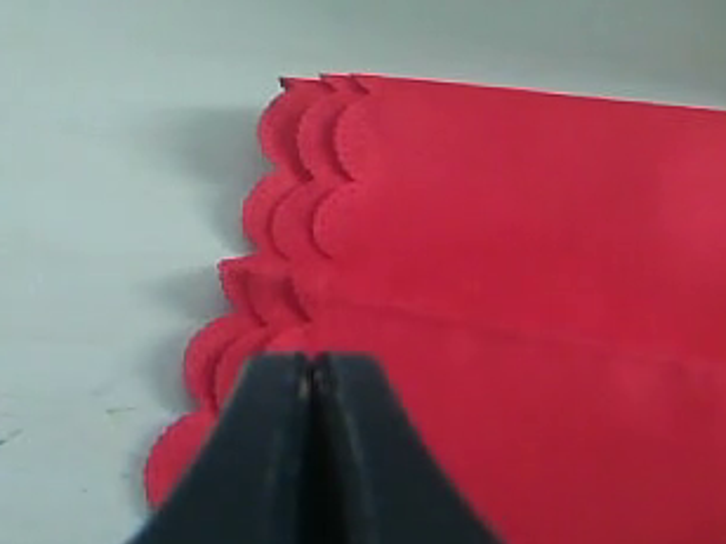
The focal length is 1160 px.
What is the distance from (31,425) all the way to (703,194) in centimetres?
23.4

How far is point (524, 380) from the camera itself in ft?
1.159

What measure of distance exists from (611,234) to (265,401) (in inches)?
12.01

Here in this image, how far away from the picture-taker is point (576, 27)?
1.703ft

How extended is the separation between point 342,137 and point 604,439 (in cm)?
14.4

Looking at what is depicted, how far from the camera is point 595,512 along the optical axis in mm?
321

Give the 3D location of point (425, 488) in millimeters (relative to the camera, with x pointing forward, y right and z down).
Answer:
(91, 5, 16)

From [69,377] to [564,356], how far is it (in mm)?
150

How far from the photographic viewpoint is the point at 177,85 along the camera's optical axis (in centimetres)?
47.7

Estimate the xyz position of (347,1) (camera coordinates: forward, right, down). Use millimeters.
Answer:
(532, -7, -126)

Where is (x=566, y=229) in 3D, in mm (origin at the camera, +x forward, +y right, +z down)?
(395, 68, -15)

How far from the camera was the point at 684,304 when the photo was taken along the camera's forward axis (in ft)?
1.230

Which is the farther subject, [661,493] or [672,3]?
[672,3]

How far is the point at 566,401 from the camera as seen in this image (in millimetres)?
348

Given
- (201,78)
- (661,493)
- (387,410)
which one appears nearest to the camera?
(387,410)

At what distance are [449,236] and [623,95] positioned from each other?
0.436 ft

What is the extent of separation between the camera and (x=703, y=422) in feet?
1.125

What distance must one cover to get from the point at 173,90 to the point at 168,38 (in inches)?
1.64

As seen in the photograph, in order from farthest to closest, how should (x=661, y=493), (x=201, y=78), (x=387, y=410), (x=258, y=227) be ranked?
(x=201, y=78)
(x=258, y=227)
(x=661, y=493)
(x=387, y=410)

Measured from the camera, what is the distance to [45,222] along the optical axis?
0.411 meters

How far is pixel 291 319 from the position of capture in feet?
1.205

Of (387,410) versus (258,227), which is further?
(258,227)

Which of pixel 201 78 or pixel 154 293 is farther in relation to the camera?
pixel 201 78
